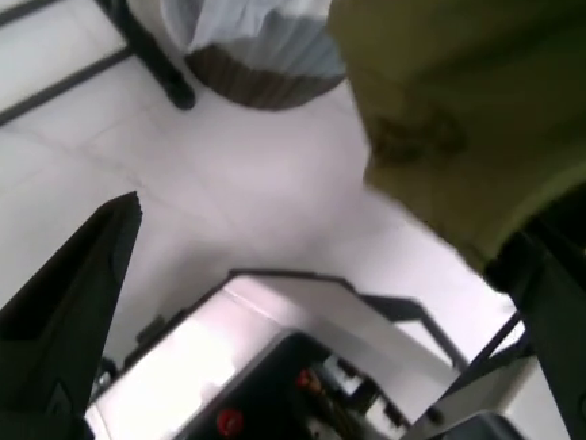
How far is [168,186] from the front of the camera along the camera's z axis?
2.506 ft

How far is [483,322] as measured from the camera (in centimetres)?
97.2

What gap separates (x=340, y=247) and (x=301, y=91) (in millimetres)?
308

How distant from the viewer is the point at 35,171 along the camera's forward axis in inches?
27.13

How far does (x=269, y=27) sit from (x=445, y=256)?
0.623 m

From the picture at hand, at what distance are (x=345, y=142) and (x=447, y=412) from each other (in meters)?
0.660

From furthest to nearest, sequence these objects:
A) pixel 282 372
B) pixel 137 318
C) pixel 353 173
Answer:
pixel 353 173
pixel 137 318
pixel 282 372

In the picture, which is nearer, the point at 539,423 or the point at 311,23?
the point at 539,423

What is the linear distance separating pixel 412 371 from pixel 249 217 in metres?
0.388

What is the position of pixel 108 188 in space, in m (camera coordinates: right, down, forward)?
(-0.309, -0.052, 0.723)

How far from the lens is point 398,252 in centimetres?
92.0

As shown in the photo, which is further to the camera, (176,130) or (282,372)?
(176,130)

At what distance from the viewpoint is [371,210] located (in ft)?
3.000

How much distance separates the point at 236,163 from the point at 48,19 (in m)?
0.409

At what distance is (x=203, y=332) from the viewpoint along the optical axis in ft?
1.651

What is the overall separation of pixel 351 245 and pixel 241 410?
0.453 m

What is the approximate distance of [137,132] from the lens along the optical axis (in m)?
0.759

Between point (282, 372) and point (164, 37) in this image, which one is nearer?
point (282, 372)

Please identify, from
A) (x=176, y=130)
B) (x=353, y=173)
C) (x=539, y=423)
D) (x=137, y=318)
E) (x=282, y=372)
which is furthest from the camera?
(x=353, y=173)

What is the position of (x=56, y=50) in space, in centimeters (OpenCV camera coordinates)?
(-40.8, -29.2, 73.1)

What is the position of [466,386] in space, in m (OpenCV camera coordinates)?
(0.135, 0.130, 0.347)

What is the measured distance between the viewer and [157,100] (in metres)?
0.784

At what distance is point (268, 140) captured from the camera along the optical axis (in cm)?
85.2
